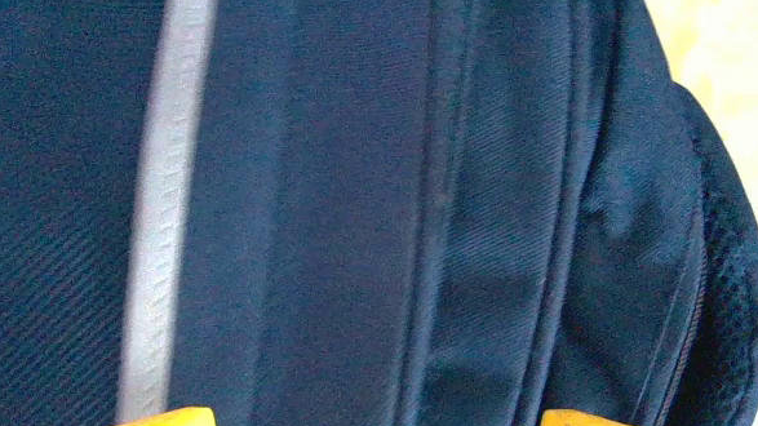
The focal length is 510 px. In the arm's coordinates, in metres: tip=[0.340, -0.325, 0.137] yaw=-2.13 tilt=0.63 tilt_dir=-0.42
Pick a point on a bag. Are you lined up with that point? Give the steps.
Bag: at (345, 194)
Spot straight below the gripper: (382, 391)
Offset right in the image ≈ -0.009 m
Offset up in the image ≈ 0.042 m
Image right, in the arm's axes = (cos(yaw), sin(yaw)) = (cos(-2.13), sin(-2.13)) = (-0.531, -0.848)
Image up, in the arm's axes = (-sin(yaw), cos(yaw)) = (0.848, -0.531)
Move = offset right · image right + offset up · image up = -0.009 · (-0.531, -0.848) + 0.042 · (0.848, -0.531) = (0.040, -0.015) m
Goal = tip + move = (0.340, -0.325) + (0.040, -0.015) = (0.380, -0.340) m
Length of the move = √(0.040² + (-0.015)²) = 0.043 m
Lined up (within 0.02 m)? 0.043 ≥ 0.02, so no
